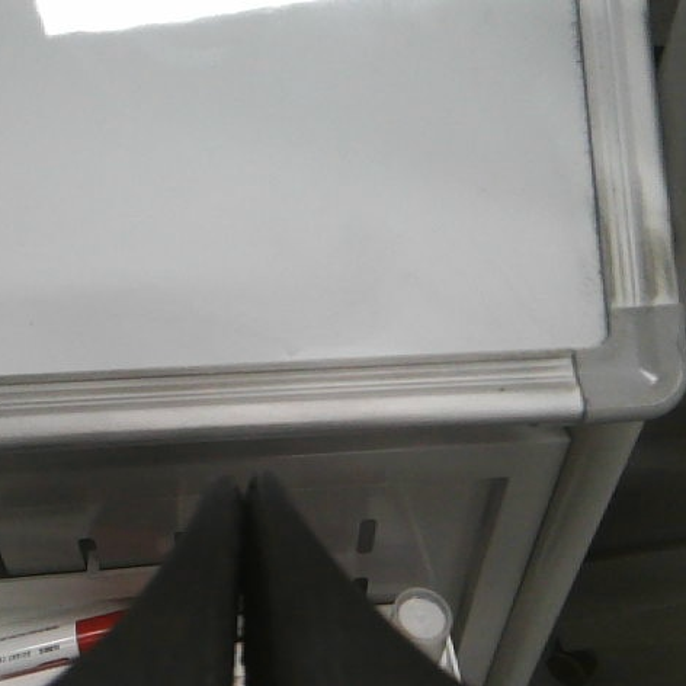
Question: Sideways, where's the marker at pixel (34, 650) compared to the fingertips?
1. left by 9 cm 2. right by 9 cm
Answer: 1.

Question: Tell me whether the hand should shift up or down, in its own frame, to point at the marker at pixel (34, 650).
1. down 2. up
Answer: 1.

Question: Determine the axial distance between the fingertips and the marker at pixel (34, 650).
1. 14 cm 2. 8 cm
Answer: 1.

